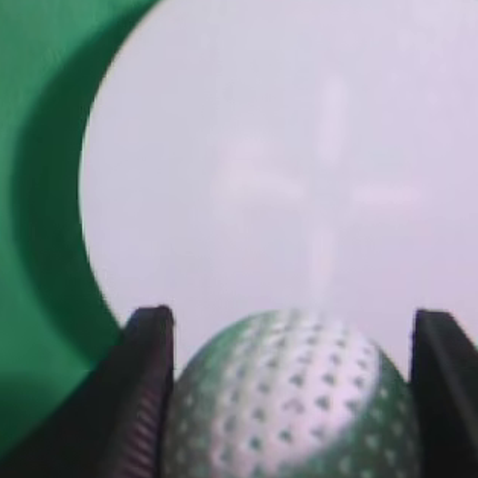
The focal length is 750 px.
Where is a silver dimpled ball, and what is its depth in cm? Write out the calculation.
Pixel: (294, 436)
Endpoints: (165, 437), (416, 437)
Span in the image = 416 - 165 = 251 px
Physical span ≈ 3.4 cm
Depth = focal length × physical span / span in the image = 750 × 3.4 / 251 = 10.2 cm
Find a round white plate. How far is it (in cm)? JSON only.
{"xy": [320, 137], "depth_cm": 19.3}
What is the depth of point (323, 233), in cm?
19.5
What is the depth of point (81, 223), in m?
0.203
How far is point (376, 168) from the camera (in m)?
0.194
